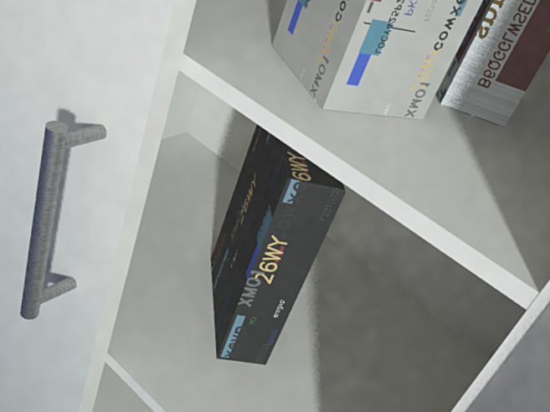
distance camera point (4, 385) I'd say 51.1 cm.
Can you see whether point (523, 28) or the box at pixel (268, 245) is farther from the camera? Probably the box at pixel (268, 245).
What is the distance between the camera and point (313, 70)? Looks like 31.8 cm.
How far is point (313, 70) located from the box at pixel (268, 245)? They're about 12.5 cm apart.
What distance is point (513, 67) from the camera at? It's about 34.9 cm away.
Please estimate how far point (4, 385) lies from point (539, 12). Best guess: 45.9 cm.
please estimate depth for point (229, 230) It's roughly 49.3 cm from the lens.
